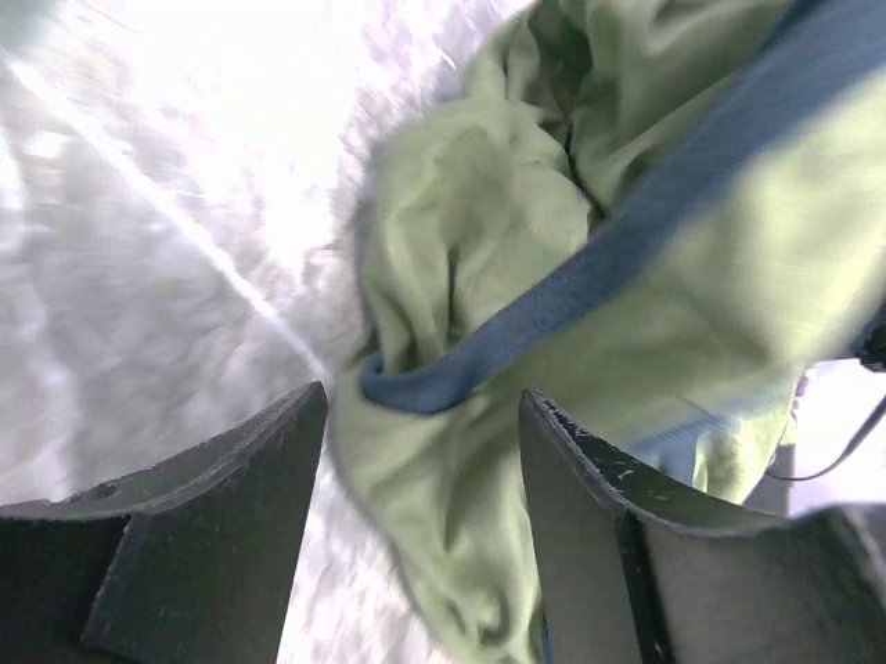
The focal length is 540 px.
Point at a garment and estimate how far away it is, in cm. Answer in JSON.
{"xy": [586, 90], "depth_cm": 22.4}
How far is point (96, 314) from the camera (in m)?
0.154
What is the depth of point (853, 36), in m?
0.106
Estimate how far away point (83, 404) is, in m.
0.150
